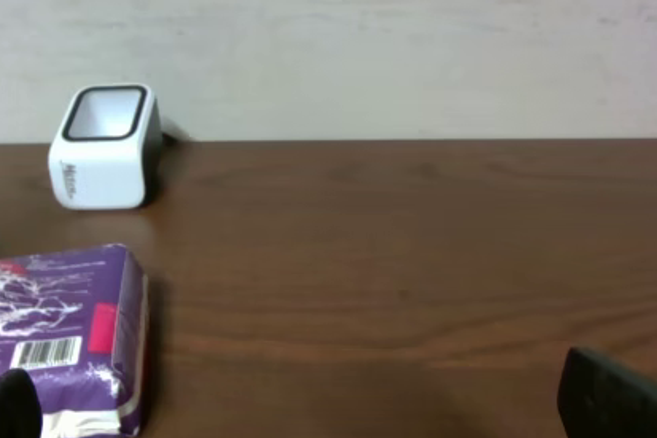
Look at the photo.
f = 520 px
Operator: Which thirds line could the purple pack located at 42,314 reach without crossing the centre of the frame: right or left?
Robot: Left.
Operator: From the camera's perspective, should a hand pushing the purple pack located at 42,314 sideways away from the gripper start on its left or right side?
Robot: Right.
